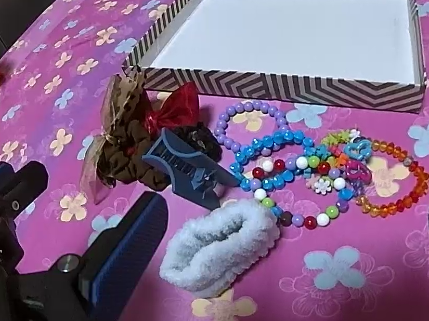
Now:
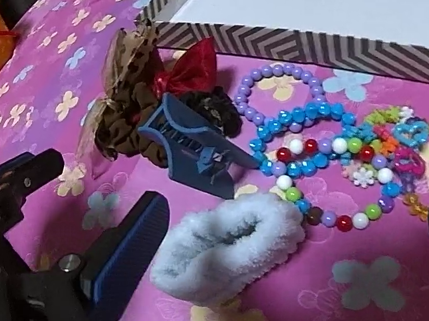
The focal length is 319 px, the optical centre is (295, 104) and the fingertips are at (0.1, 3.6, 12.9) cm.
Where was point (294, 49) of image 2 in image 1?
[261, 88]
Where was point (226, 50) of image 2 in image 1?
[204, 91]
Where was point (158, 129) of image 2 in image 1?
[158, 155]
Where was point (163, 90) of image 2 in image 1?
[154, 126]
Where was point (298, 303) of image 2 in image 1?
[279, 288]
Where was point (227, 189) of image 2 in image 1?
[215, 203]
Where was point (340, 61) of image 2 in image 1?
[299, 96]
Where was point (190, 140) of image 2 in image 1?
[184, 164]
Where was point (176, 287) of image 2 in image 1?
[182, 278]
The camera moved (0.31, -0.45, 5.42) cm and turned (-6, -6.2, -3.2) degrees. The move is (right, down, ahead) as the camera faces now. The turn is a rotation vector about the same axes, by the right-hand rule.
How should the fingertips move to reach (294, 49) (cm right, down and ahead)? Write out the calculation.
In image 1: (261, 88)
Lens distortion: small
Without the rotation = (261, 88) rotated by (6, 6.2, 3.2) degrees = (297, 53)
Parallax in y = 53 - 49 = 4 px, too small to triangulate
Depth ≈ 24.7 cm
Right of the camera = (x - centre x) × depth / focal length = (294 - 295) × 24.7 / 319 = -0.1 cm
Down from the camera = (y - centre y) × depth / focal length = (49 - 104) × 24.7 / 319 = -4.3 cm
From the fingertips = (right, down, depth) - fingertips = (-0.1, -4.3, 24.7) - (0.1, 3.6, 12.9) = (-0.2, -7.9, 11.8) cm
Between the fingers? no
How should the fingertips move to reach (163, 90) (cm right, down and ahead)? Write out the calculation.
In image 1: (154, 126)
Lens distortion: too large to triangulate
Depth ≈ 24.2 cm
Right of the camera ≈ -10.7 cm
Down from the camera ≈ -1.1 cm
From the fingertips = (right, down, depth) - fingertips = (-10.7, -1.1, 24.2) - (0.1, 3.6, 12.9) = (-10.8, -4.7, 11.3) cm
Between the fingers? no
